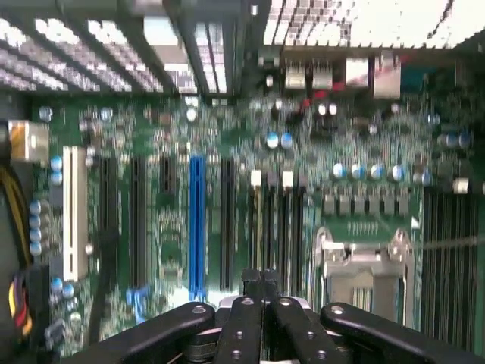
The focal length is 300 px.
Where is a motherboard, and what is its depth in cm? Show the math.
Location: (165, 196)
Opposite edges: (30, 226), (421, 218)
Span in pixels = √((421 − 30)² + (226 − 218)²) = 391 px
True span ≈ 27.2 cm
Distance = focal length × true span ÷ span in pixels = 300 × 27.2 ÷ 391 = 20.9 cm
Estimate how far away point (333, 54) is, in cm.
18.0
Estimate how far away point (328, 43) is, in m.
0.166
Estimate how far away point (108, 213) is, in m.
0.204
